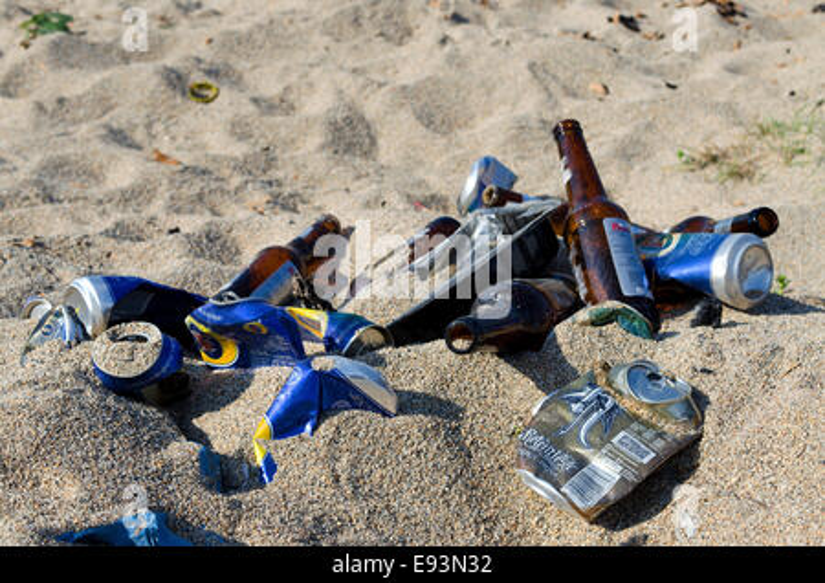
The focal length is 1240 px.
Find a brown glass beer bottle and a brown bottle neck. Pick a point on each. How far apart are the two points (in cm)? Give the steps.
Brown glass beer bottle: pixel (602, 241), depth ≈ 102.8 cm
Brown bottle neck: pixel (578, 165), depth ≈ 109.1 cm
Offset across the image ≈ 7.0 cm
Depth offset = 109.1 - 102.8 = 6.3 cm
Straight-line distance = √(offset across the image² + depth offset²) = √(7.0² + 6.3²) = 9.4 cm
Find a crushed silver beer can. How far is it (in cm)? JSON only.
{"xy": [605, 435], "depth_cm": 83.7}
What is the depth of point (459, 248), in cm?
111.5
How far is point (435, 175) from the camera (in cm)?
142.1
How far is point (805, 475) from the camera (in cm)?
80.6
